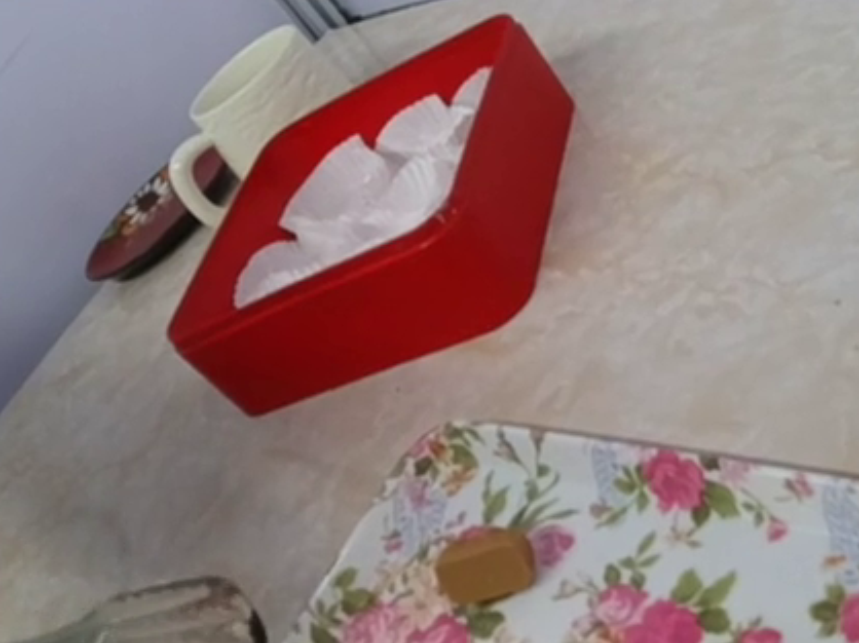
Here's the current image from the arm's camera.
Width-wise, the tan chocolate located at [490, 565] comes in at 22mm.
At full length, the tan chocolate located at [490, 565] measures close to 34mm.
When the mug located at [278, 79] and the tan chocolate located at [490, 565] are compared by distance to the camera, the closer is the tan chocolate.
The distance from the camera to the red box located at [434, 288] is 436mm.
